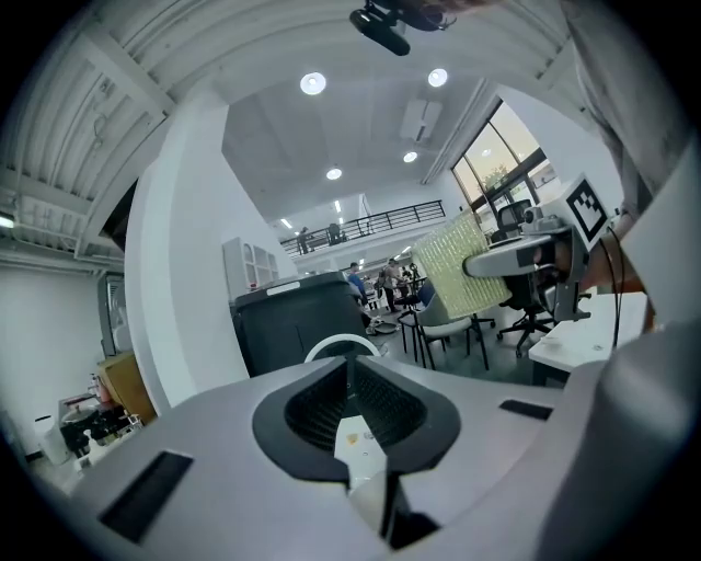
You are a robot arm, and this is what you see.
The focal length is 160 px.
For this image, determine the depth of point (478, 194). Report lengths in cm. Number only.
493.8
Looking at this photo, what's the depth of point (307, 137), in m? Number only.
4.259
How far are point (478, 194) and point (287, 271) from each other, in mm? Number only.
7046
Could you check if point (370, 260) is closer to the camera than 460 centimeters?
Nope.
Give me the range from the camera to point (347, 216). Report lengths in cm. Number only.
685.6
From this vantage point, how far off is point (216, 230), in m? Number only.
0.553
